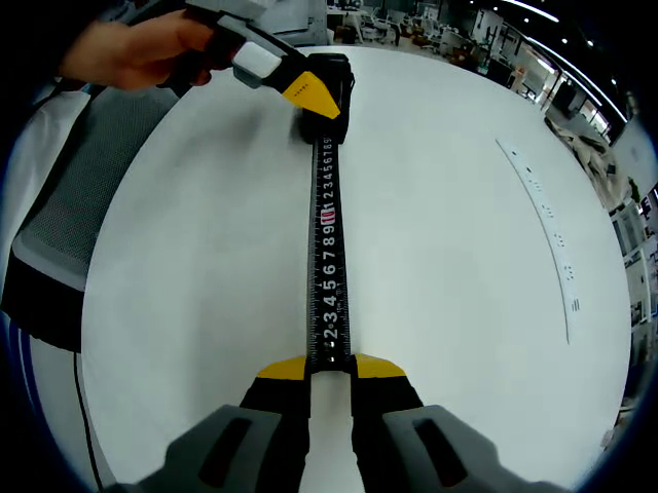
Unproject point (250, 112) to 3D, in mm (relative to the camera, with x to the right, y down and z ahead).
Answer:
(-110, -190, 232)

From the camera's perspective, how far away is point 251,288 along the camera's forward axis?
144mm

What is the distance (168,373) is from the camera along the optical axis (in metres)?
0.115

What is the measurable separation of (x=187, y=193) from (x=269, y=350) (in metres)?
0.170

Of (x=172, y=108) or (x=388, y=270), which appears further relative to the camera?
(x=172, y=108)

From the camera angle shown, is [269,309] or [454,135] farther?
[454,135]

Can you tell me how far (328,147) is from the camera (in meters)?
0.182

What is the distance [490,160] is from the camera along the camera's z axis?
20.4 centimetres

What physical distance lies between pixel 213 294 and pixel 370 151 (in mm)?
189

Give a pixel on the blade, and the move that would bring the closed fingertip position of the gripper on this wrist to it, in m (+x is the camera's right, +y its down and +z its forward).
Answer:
(329, 247), offset (-0.006, -0.066, 0.013)

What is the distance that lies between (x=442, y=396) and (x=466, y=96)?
491 mm

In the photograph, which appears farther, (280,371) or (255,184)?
(255,184)

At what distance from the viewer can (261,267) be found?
0.490 feet

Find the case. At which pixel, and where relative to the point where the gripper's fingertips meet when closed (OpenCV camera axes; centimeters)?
[343, 117], offset (0.6, -18.7, 4.6)

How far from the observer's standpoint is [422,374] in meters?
0.121

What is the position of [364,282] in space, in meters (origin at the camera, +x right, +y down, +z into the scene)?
(0.022, 0.020, 0.146)

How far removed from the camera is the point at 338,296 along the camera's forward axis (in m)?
0.124

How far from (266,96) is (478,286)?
355mm

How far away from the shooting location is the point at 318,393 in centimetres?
11.7
